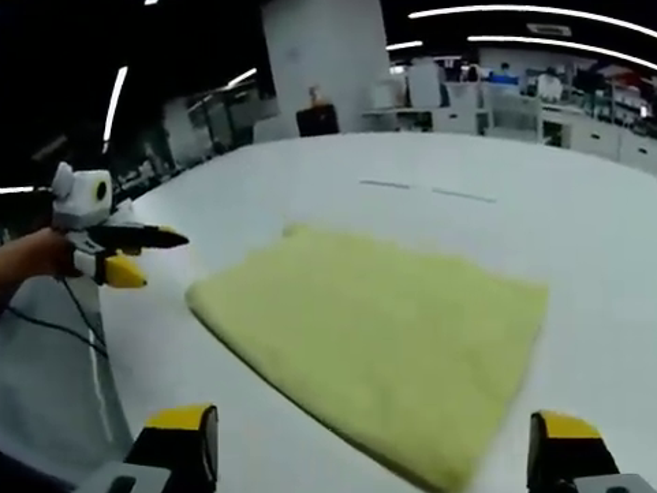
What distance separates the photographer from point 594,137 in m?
1.336

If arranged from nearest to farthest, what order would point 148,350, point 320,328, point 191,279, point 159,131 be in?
point 320,328 → point 148,350 → point 191,279 → point 159,131

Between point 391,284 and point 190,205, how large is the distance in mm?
753

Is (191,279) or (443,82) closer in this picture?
(191,279)

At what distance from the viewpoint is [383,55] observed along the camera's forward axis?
308.5 centimetres

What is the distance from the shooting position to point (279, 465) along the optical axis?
0.519 feet

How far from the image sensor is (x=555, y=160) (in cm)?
54.7

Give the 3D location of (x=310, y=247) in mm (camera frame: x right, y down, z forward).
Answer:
(-24, 2, 394)

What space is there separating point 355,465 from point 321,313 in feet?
0.506

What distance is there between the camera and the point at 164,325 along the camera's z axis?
331 mm

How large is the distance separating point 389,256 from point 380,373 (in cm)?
16.2

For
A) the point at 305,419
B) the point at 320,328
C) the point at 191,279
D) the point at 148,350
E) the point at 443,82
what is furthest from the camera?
the point at 443,82

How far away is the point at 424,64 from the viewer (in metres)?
2.095

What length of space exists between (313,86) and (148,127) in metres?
3.194

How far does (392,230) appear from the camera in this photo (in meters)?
0.398

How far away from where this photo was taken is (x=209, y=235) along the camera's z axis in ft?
1.818

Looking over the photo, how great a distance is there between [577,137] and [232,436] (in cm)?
248.8

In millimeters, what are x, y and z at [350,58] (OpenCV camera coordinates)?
(173, -2202, 2851)

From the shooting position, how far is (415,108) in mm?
2351

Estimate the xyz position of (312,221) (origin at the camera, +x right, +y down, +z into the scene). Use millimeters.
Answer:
(-27, -41, 483)

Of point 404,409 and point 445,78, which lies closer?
point 404,409

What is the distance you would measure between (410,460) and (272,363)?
0.145 metres

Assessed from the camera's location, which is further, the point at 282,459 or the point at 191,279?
the point at 191,279
